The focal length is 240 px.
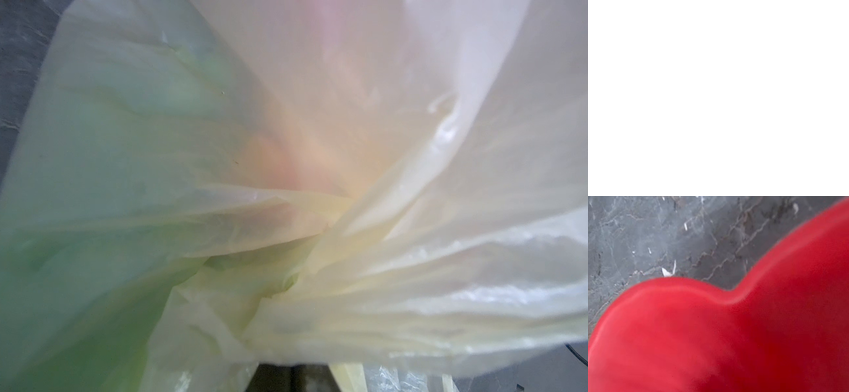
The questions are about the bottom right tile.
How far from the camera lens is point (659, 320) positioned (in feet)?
0.256

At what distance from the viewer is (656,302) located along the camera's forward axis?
74 mm

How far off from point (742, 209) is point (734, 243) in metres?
0.014

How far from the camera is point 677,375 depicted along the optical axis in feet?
0.306

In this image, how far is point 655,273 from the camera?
0.146 m

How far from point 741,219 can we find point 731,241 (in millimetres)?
11

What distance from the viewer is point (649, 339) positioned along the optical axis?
8.4 cm

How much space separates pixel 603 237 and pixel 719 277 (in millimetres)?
101

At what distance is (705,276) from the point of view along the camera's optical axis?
125 mm

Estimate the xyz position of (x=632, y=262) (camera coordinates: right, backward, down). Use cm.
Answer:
(-5.4, -15.8, -1.8)

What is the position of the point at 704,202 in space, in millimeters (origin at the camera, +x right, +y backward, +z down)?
(-7, -127, -41)

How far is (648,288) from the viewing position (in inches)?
2.82

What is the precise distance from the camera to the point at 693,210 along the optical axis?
0.430 feet

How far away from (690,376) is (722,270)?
5.0 centimetres

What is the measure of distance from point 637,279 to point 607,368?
72 mm

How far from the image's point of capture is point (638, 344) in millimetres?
87

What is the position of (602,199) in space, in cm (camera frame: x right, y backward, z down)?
(-7.8, -17.7, -5.9)

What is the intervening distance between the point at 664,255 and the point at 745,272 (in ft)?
0.175
